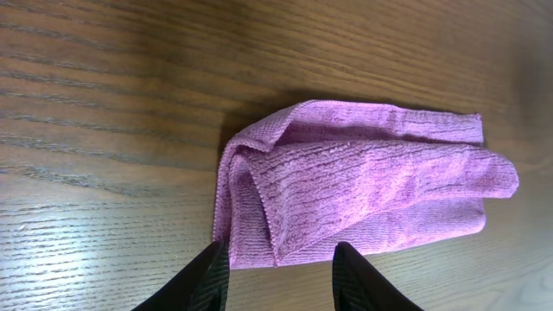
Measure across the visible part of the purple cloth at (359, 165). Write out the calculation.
Physical size ≈ 12.9 cm
Edge pixels: (351, 103), (372, 253)
Apparent size = √((372 − 351)² + (253 − 103)²) = 151 px
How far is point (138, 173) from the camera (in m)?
0.16
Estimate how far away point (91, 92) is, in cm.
14.7
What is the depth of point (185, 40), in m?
0.16
